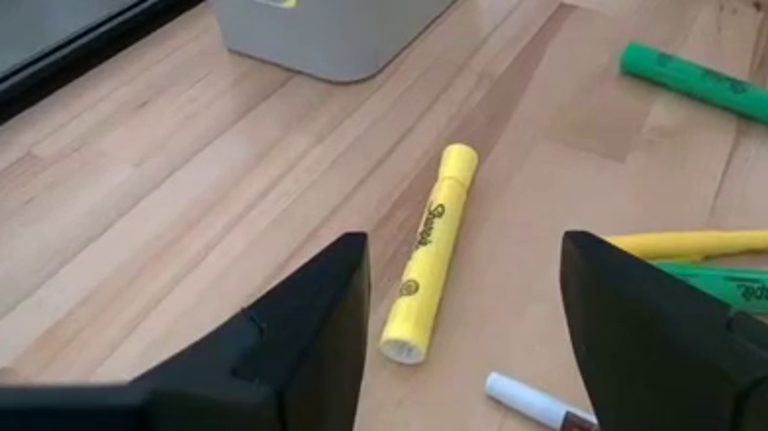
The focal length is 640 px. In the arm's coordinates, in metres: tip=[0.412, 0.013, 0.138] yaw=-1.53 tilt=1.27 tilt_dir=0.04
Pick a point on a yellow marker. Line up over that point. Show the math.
Yellow marker: at (428, 257)
Spot straight below the gripper: below the picture
Offset right in the picture ≈ -0.003 m
Offset up in the picture ≈ 0.114 m
Picture right, in the arm's axes = (cos(yaw), sin(yaw)) = (cos(-1.53), sin(-1.53)) = (0.041, -0.999)
Picture up, in the arm's axes = (-sin(yaw), cos(yaw)) = (0.999, 0.041)
Move = offset right × picture right + offset up × picture up = -0.003 × (0.041, -0.999) + 0.114 × (0.999, 0.041) = (0.114, 0.008) m
Goal = tip + move = (0.412, 0.013) + (0.114, 0.008) = (0.526, 0.021) m
Length of the move = √(0.114² + 0.008²) = 0.114 m
Lined up before moving (within 0.02 m)? 0.114 ≥ 0.02, so no
